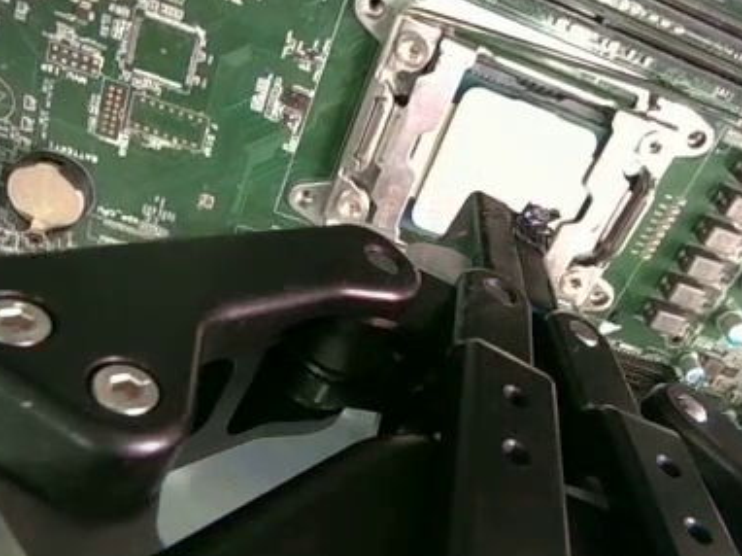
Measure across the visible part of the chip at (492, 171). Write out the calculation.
Real size ≈ 4.2 cm
Endpoints: (437, 153), (581, 201)
Size in the image = √((581 − 437)² + (201 − 153)²) = 152 px
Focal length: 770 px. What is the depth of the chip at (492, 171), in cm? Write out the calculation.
Distance from the camera = focal length × real size ÷ size in the image = 770 × 4.2 ÷ 152 = 21.3 cm
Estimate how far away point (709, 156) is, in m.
0.21
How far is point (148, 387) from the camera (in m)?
0.07
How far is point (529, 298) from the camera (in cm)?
13.3
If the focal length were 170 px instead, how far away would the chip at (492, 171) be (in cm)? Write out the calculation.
Distance from the camera = focal length × real size ÷ size in the image = 170 × 4.2 ÷ 152 = 4.7 cm
